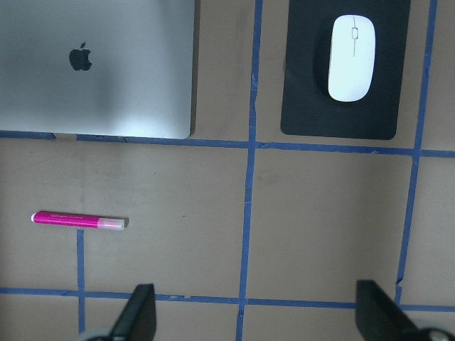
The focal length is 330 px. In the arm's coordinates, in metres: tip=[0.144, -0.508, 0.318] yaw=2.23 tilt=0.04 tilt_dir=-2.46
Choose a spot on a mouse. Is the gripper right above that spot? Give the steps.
Mouse: pixel (352, 57)
Spot straight below the gripper: (238, 193)
Error right in the image: about 0.153 m
Error up in the image: about 0.184 m
Image right, in the arm's axes = (cos(yaw), sin(yaw)) = (cos(2.23), sin(2.23)) = (-0.612, 0.790)
Image up, in the arm's axes = (-sin(yaw), cos(yaw)) = (-0.790, -0.612)
Move = error right * image right + error up * image up = 0.153 * (-0.612, 0.790) + 0.184 * (-0.790, -0.612) = (-0.239, 0.008) m
Target = tip + move = (0.144, -0.508) + (-0.239, 0.008) = (-0.095, -0.500) m
Distance to move = sqrt((-0.239)^2 + 0.008^2) = 0.239 m
Lined up (within 0.02 m)? 0.239 >= 0.02, so no
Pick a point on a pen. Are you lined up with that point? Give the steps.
Pen: pixel (79, 221)
Spot straight below the gripper: (238, 193)
Error right in the image: about -0.232 m
Error up in the image: about -0.035 m
Image right, in the arm's axes = (cos(yaw), sin(yaw)) = (cos(2.23), sin(2.23)) = (-0.612, 0.790)
Image up, in the arm's axes = (-sin(yaw), cos(yaw)) = (-0.790, -0.612)
Move = error right * image right + error up * image up = -0.232 * (-0.612, 0.790) + (-0.035) * (-0.790, -0.612) = (0.170, -0.162) m
Target = tip + move = (0.144, -0.508) + (0.170, -0.162) = (0.314, -0.670) m
Distance to move = sqrt(0.170^2 + (-0.162)^2) = 0.235 m
Lined up (within 0.02 m)? 0.235 >= 0.02, so no
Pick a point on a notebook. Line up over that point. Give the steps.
Notebook: pixel (107, 93)
Spot straight below the gripper: (238, 193)
Error right in the image: about -0.178 m
Error up in the image: about 0.146 m
Image right, in the arm's axes = (cos(yaw), sin(yaw)) = (cos(2.23), sin(2.23)) = (-0.612, 0.790)
Image up, in the arm's axes = (-sin(yaw), cos(yaw)) = (-0.790, -0.612)
Move = error right * image right + error up * image up = -0.178 * (-0.612, 0.790) + 0.146 * (-0.790, -0.612) = (-0.006, -0.230) m
Target = tip + move = (0.144, -0.508) + (-0.006, -0.230) = (0.138, -0.738) m
Distance to move = sqrt((-0.006)^2 + (-0.230)^2) = 0.230 m
Lined up before the move (within 0.02 m)? 0.230 >= 0.02, so no
